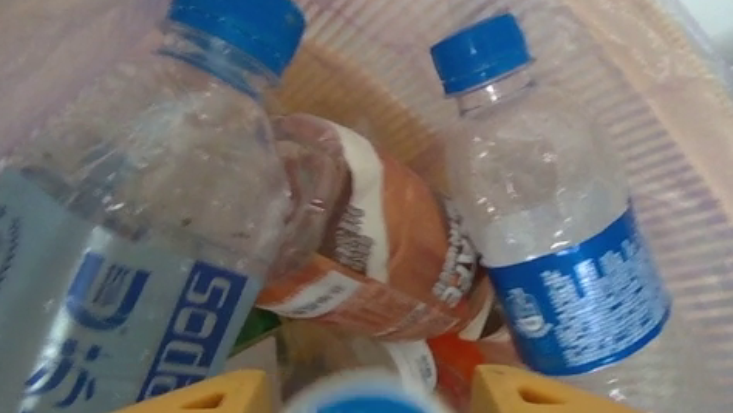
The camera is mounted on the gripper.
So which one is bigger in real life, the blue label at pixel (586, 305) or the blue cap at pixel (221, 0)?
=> blue label
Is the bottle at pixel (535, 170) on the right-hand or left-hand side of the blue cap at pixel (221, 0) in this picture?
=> right
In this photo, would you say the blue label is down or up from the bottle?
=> down
